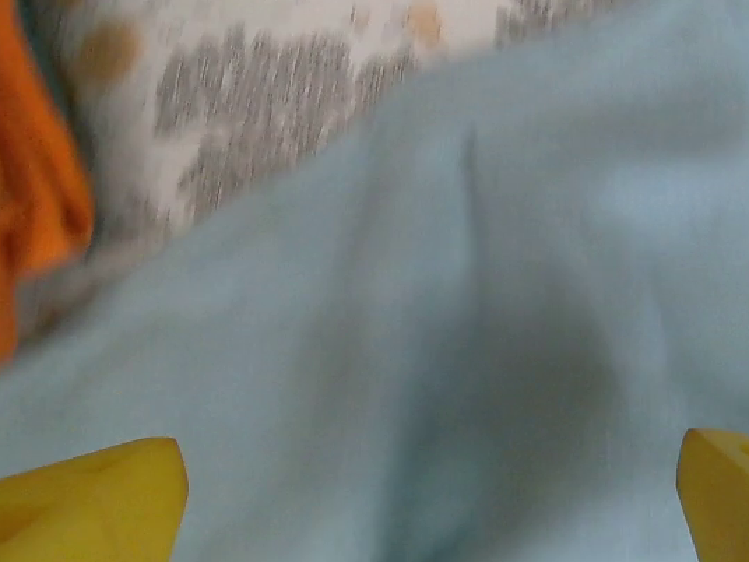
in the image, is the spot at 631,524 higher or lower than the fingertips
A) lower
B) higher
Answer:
A) lower
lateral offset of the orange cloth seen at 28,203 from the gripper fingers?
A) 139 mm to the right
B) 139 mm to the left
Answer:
B) 139 mm to the left
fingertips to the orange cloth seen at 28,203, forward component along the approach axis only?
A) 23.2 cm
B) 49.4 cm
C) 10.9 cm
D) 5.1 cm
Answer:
C) 10.9 cm
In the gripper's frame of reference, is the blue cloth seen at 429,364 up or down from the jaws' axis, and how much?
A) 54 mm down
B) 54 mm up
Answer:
A) 54 mm down
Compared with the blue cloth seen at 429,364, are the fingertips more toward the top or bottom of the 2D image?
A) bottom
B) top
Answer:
A) bottom
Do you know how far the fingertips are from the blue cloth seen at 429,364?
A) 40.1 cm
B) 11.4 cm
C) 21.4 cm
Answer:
B) 11.4 cm
